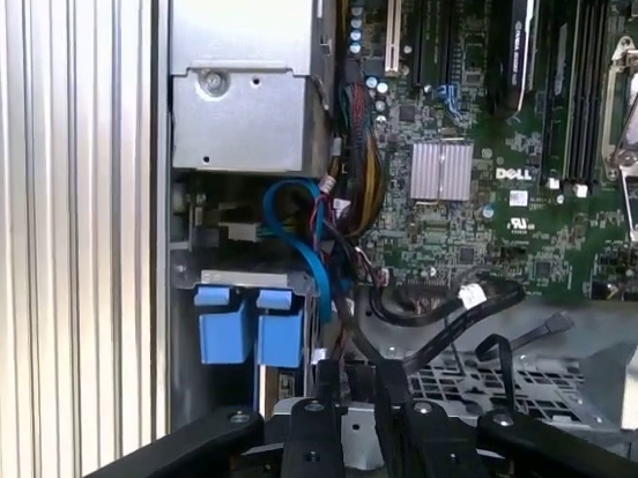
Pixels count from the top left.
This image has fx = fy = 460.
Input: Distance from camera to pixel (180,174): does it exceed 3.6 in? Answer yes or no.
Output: yes
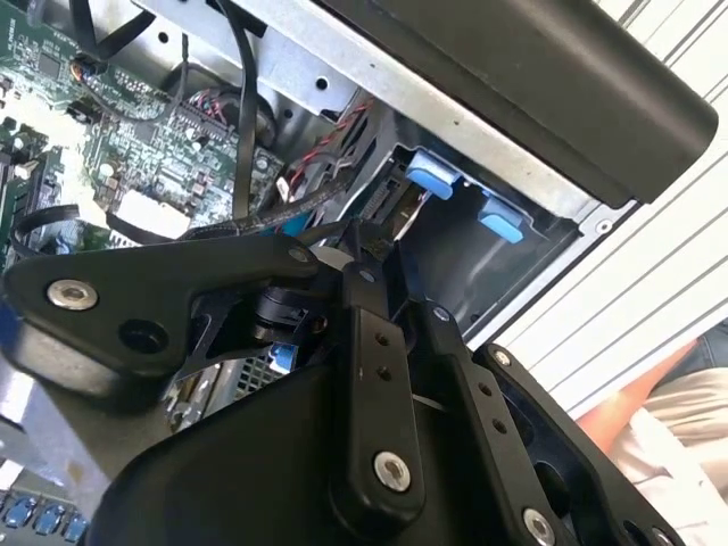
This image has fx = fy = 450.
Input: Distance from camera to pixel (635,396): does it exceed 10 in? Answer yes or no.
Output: yes
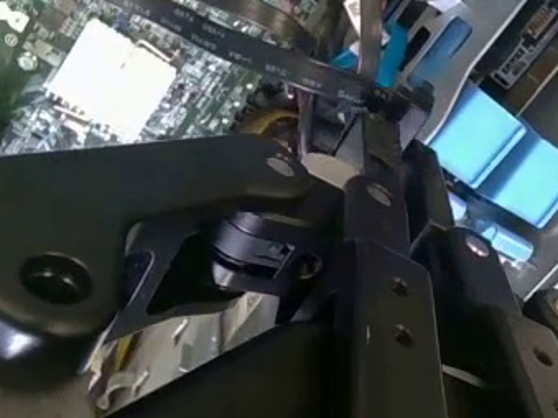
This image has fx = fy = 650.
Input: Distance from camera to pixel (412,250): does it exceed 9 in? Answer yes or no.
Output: no
